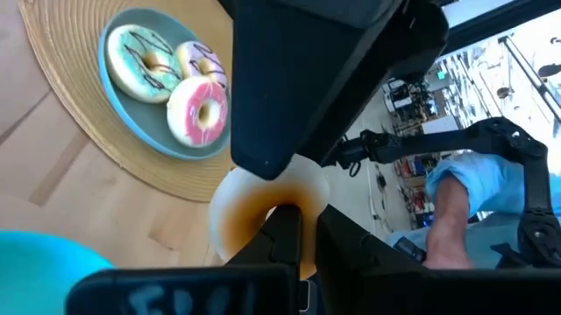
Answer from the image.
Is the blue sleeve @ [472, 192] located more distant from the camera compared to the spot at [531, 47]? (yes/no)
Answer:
no
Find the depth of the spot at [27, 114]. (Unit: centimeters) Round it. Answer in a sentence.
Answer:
From the lens, the spot at [27, 114] is about 22 centimeters away.
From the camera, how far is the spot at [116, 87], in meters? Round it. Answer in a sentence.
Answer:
The distance from the camera to the spot at [116, 87] is 0.28 meters.
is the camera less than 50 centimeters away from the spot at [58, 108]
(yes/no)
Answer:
yes
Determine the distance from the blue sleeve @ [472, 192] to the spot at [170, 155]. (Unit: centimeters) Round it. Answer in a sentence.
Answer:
The Euclidean distance from the blue sleeve @ [472, 192] to the spot at [170, 155] measures 56 centimeters.
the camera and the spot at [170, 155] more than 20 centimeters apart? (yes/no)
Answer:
yes
